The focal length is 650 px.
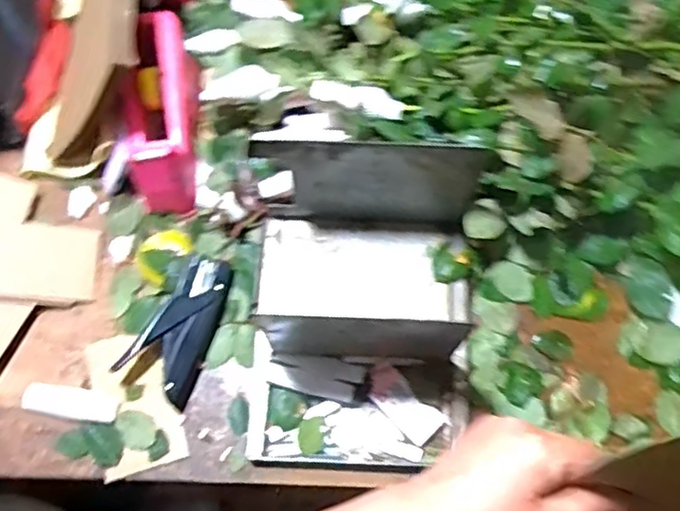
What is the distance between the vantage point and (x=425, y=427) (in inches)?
24.60

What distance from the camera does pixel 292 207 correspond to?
700 millimetres

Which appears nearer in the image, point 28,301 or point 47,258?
point 28,301

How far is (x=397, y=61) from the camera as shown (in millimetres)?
705

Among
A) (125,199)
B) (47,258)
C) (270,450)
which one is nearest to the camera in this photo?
(270,450)

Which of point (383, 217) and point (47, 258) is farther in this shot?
point (47, 258)

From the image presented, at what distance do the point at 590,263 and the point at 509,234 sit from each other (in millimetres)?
94

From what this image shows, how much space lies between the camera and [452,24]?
0.712m

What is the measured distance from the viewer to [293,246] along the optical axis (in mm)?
706

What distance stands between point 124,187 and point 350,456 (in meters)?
0.389

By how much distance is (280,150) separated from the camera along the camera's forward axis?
0.574 m

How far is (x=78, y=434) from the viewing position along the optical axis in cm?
65.8

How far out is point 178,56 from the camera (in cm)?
70.0

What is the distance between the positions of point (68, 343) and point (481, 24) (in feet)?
1.837

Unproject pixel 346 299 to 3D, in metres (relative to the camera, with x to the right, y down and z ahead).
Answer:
(0.007, 0.047, 0.695)

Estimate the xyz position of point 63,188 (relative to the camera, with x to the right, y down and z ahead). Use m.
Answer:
(-0.318, -0.077, 0.755)

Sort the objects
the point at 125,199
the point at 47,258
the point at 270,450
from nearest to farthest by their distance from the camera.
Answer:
the point at 270,450, the point at 125,199, the point at 47,258

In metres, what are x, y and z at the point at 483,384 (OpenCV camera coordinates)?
(0.145, 0.130, 0.652)

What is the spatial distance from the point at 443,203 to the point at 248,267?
0.731ft

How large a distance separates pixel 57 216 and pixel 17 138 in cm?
10.2

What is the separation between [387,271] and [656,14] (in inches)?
15.10

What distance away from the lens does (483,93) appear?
658 mm

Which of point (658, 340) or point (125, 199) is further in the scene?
point (125, 199)
